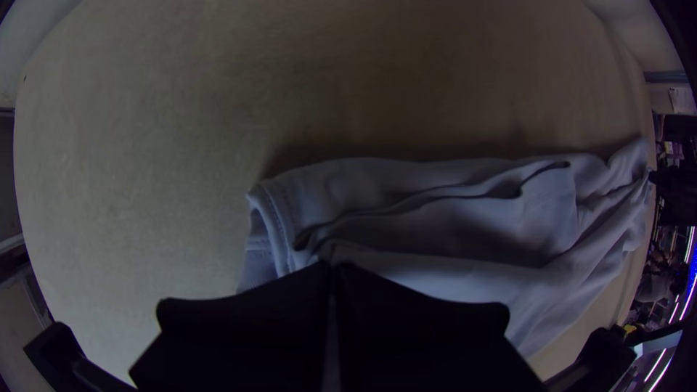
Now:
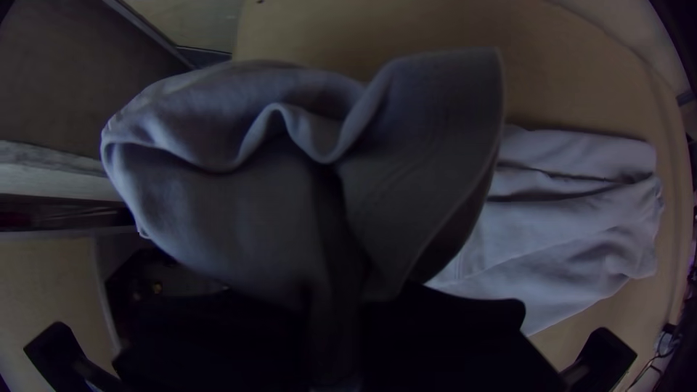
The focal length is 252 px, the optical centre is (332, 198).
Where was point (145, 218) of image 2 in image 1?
moved
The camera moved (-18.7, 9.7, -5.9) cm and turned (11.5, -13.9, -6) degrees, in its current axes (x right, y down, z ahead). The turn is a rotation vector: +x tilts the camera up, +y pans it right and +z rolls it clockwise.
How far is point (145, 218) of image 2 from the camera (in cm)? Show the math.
Same point in image 1: it moved, so can't triangulate
Estimated depth ≈ 6.3 cm
